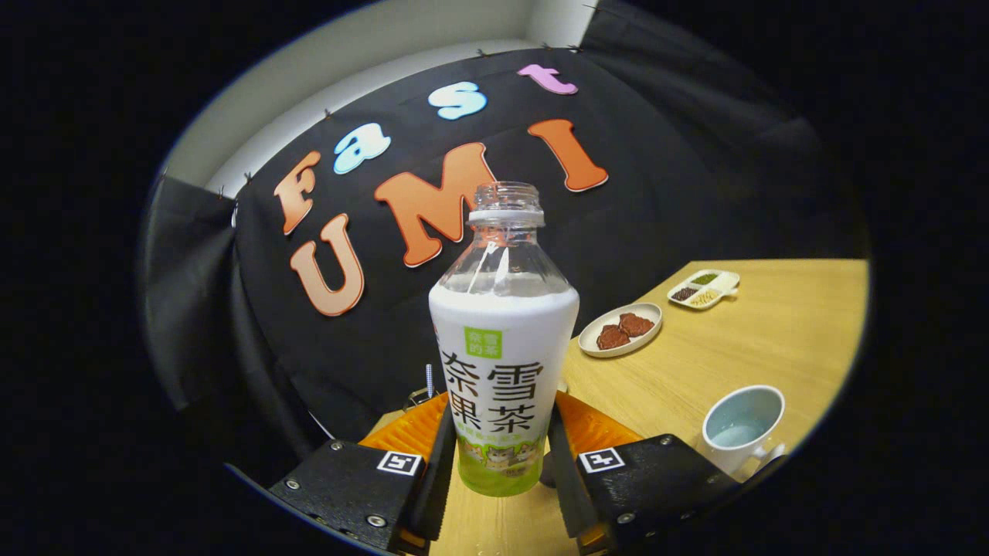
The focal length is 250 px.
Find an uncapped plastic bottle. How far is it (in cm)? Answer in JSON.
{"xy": [502, 363], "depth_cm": 8.1}
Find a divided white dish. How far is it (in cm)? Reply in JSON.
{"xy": [705, 289], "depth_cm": 42.8}
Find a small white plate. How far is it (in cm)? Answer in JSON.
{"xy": [620, 330], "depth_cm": 48.7}
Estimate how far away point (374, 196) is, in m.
0.62
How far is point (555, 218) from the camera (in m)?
0.64
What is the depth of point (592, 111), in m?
0.64
